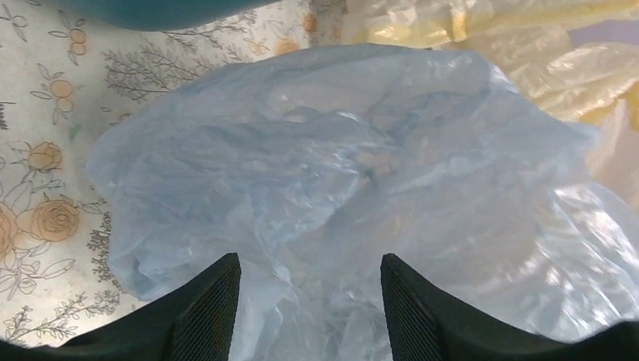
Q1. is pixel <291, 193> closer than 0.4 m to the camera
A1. Yes

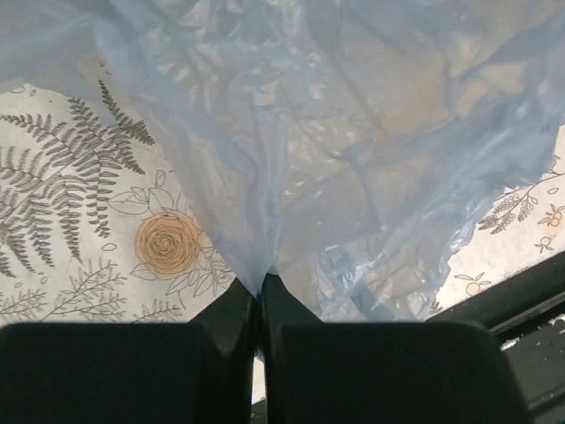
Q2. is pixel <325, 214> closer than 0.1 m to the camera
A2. No

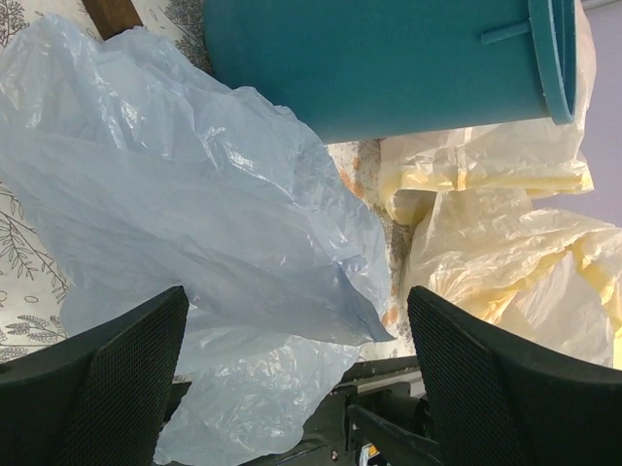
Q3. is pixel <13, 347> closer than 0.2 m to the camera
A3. No

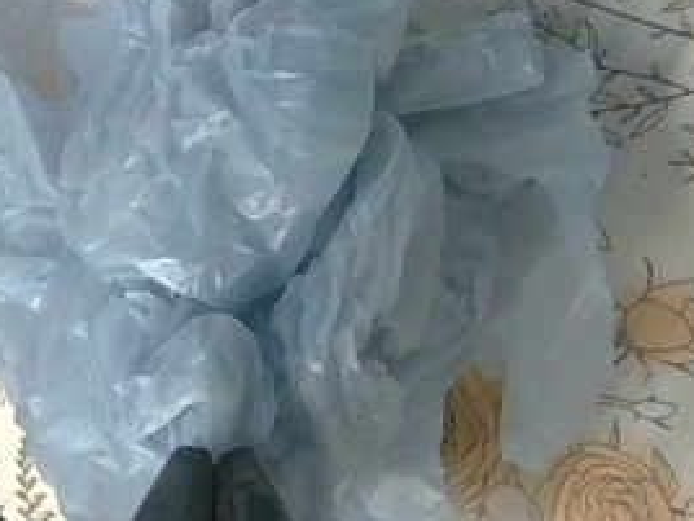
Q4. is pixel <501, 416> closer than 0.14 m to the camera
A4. No

